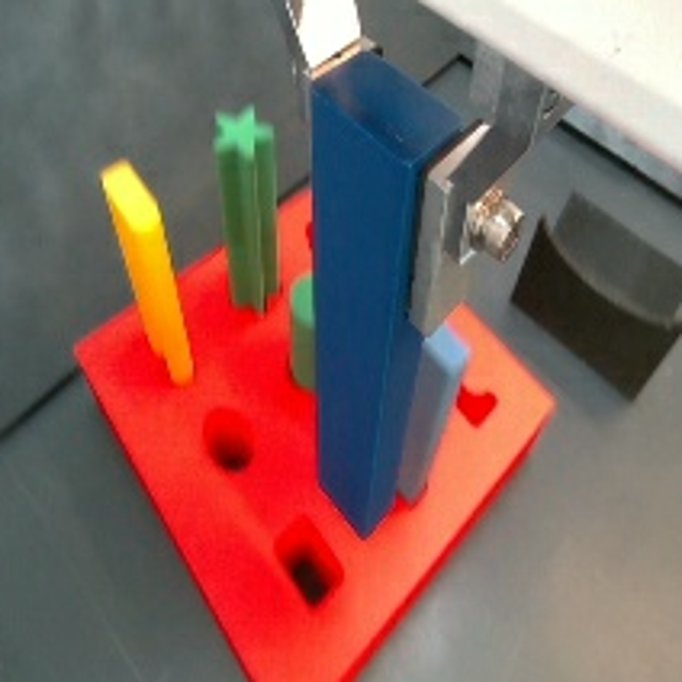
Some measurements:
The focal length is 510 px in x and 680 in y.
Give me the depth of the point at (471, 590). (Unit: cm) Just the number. 32.5
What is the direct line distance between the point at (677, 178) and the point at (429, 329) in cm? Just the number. 52.7
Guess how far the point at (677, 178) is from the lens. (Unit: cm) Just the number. 52.5
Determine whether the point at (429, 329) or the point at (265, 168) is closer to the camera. point at (429, 329)
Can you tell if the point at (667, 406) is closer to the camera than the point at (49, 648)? no
